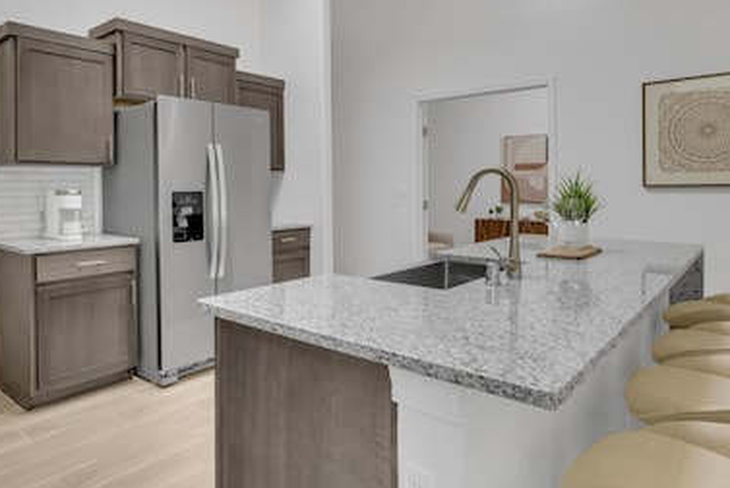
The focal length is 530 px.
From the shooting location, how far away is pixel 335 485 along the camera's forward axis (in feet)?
4.05

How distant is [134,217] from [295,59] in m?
2.03

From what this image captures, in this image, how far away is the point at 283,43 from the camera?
179 inches

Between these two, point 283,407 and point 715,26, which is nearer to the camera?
point 283,407

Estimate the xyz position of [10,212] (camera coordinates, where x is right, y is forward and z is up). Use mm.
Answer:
(-2256, 3217, 208)

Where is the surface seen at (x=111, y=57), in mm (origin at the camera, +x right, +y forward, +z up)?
(-1676, 3281, 1234)

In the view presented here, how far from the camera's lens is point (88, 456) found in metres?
2.47

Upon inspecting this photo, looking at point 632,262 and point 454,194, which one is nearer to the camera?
point 632,262

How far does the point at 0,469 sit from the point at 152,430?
0.65m

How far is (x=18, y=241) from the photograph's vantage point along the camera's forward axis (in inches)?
123

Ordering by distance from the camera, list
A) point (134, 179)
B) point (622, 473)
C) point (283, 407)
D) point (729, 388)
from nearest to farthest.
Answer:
point (622, 473), point (283, 407), point (729, 388), point (134, 179)

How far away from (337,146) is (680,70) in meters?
3.16

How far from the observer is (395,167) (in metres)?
5.20

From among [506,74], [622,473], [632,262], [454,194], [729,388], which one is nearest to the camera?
[622,473]

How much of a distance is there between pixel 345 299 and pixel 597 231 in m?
3.27

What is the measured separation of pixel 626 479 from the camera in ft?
3.67

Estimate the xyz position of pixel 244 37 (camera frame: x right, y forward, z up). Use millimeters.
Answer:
(-1100, 4592, 1880)

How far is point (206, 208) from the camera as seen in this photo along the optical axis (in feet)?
11.3

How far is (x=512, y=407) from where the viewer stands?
1182mm

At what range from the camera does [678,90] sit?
3706 mm

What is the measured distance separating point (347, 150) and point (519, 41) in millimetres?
2035

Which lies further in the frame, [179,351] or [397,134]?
[397,134]

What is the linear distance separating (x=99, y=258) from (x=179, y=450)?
126cm
